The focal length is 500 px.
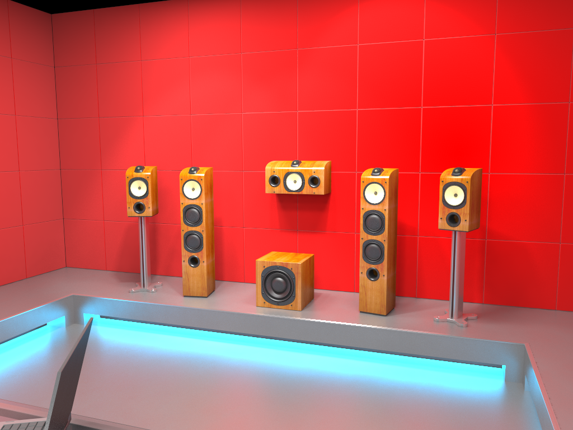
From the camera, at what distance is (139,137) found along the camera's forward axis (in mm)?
4642

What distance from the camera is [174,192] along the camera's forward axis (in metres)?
4.59

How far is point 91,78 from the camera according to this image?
4.74m

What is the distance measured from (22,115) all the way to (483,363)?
436cm

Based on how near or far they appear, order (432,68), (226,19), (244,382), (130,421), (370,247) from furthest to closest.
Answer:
(226,19), (432,68), (370,247), (244,382), (130,421)

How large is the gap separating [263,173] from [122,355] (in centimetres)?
183

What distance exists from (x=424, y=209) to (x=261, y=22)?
6.68 feet

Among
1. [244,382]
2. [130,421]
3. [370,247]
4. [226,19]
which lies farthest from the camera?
[226,19]

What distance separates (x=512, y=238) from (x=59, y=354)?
3.39 meters

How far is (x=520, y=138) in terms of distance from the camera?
3.60 metres

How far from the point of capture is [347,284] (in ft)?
13.6

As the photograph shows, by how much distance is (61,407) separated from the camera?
1.11 metres

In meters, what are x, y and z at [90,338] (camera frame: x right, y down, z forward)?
(-1.50, 0.95, 3.81)

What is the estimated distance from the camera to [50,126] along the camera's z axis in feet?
15.9

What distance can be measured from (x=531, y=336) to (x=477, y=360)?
0.38 meters

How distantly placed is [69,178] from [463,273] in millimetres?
3802

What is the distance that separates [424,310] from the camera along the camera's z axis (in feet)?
12.0

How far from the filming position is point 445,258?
3870 mm

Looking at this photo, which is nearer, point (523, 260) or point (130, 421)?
point (130, 421)

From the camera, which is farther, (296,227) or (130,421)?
(296,227)

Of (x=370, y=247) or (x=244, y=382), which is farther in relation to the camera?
(x=370, y=247)

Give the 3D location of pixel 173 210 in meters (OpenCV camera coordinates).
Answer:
(-1.05, -0.04, 4.61)

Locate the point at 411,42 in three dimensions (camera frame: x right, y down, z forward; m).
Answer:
(0.95, -1.31, 3.77)
